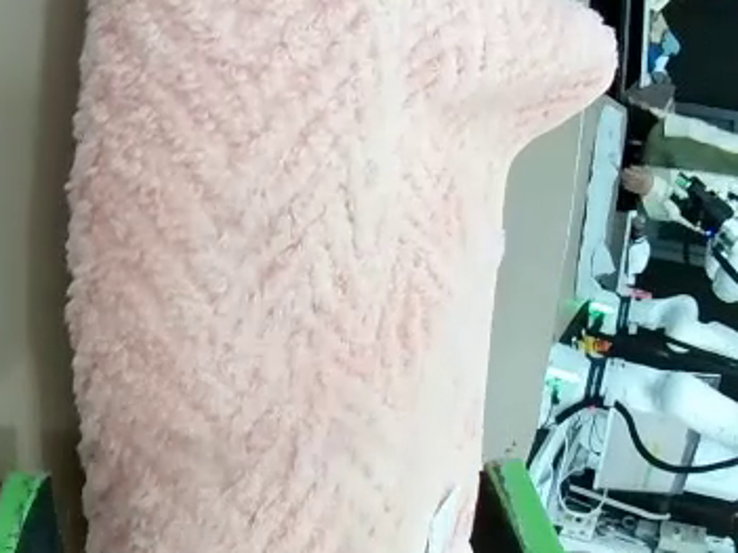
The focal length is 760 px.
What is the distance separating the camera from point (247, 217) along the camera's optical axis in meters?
0.13

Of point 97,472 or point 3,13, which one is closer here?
point 3,13

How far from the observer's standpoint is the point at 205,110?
5.01 inches

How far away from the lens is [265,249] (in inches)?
5.40

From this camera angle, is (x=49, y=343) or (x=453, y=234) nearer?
(x=49, y=343)

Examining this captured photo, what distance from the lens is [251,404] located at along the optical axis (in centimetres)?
14.1

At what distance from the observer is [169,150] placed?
127 millimetres

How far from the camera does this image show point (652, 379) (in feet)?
5.85

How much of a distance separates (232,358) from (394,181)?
52mm

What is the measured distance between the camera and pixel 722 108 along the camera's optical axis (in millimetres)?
4065

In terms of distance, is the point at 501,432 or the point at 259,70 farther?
the point at 501,432

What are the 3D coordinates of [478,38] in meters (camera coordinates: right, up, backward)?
(0.028, 0.058, -0.180)

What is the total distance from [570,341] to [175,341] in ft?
6.86

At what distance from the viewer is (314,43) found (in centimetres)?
13.3

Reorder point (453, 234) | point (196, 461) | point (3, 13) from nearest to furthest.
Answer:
point (3, 13) → point (196, 461) → point (453, 234)

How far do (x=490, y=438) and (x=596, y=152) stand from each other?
142.6 centimetres

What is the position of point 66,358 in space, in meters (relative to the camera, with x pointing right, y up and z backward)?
(-0.063, -0.017, -0.149)

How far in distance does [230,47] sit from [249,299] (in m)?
0.04

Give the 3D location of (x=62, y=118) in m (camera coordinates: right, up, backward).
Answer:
(-0.058, 0.031, -0.136)

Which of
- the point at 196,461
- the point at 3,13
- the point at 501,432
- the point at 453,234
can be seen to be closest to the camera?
the point at 3,13

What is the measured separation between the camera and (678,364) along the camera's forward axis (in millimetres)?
2356

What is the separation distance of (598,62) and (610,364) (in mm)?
1682

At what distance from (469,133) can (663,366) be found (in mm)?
2315
